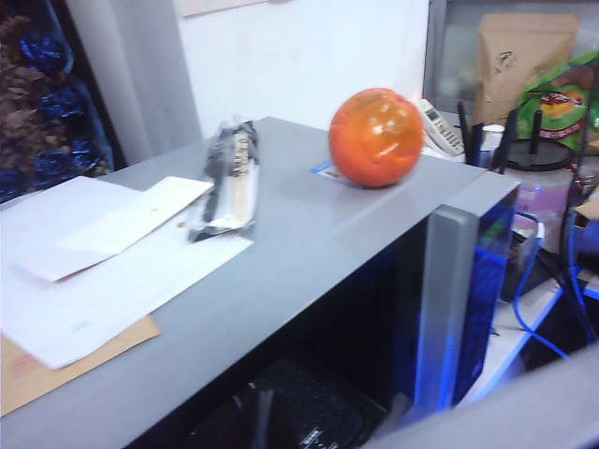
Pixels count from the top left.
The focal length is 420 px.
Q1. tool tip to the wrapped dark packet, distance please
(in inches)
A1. 11.4 inches

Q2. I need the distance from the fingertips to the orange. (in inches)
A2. 9.8 inches

